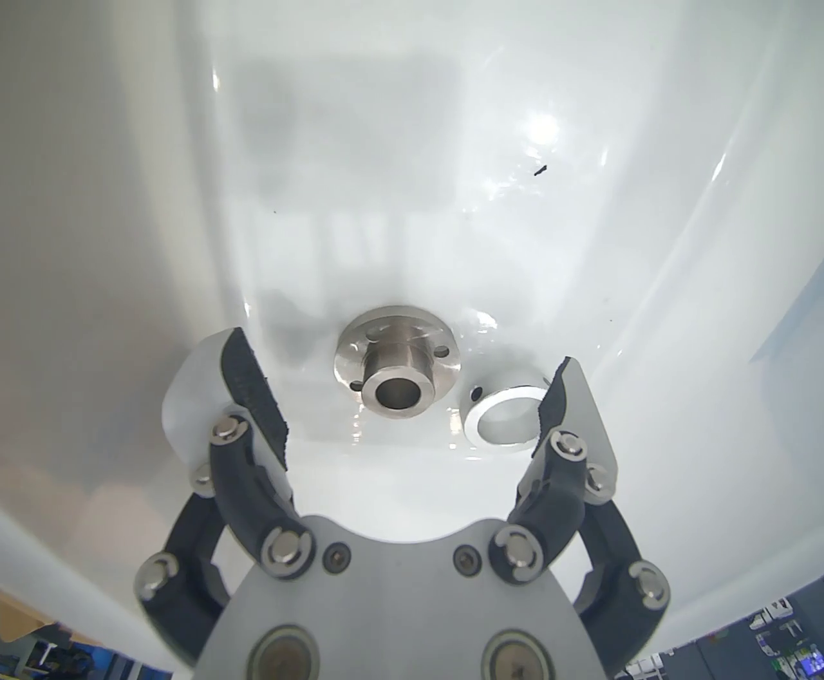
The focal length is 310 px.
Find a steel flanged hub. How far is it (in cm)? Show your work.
Pixel: (398, 361)
Edges: (360, 396), (438, 317)
Size in the image = √((438 - 360)² + (396 - 317)²) = 111 px
True size ≈ 4.5 cm
Distance from the camera = focal length · true size / size in the image = 310 · 4.5 / 111 = 12.6 cm
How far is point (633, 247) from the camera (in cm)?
11.8
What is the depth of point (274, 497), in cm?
7.2
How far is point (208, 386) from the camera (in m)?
0.085
